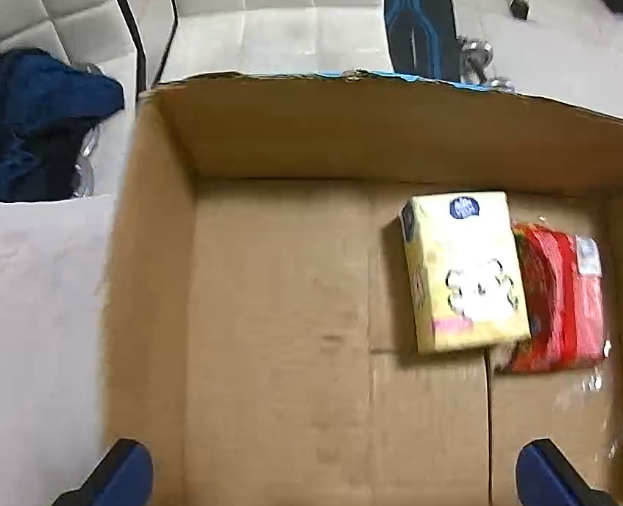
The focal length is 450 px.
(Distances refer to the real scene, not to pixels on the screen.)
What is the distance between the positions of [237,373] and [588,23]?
1.894 m

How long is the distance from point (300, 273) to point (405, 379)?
3.71 inches

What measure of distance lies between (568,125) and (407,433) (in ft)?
0.703

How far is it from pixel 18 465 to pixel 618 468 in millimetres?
445

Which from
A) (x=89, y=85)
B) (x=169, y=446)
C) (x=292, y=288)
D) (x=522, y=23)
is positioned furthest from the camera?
(x=522, y=23)

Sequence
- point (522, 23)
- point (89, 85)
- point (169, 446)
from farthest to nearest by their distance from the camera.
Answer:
point (522, 23) → point (89, 85) → point (169, 446)

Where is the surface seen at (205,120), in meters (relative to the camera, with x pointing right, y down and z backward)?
(-0.060, -0.076, -0.243)

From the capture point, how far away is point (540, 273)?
265mm

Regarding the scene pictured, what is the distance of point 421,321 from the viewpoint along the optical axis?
0.260 meters

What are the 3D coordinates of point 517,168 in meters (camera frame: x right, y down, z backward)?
(0.140, -0.061, -0.281)

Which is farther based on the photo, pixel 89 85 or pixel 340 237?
pixel 89 85

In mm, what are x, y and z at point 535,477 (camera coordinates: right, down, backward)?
(51, 50, -83)

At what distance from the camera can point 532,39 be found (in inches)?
51.39

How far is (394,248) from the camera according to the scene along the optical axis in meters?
0.292

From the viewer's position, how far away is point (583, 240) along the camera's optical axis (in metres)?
0.266

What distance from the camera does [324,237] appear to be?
29.2 centimetres

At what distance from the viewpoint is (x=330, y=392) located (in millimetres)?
263

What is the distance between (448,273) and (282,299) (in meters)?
0.103

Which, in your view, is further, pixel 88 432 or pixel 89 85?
pixel 89 85

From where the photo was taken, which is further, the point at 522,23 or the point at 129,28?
the point at 522,23

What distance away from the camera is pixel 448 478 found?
24.7 cm

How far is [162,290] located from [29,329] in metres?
0.130

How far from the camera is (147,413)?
200mm
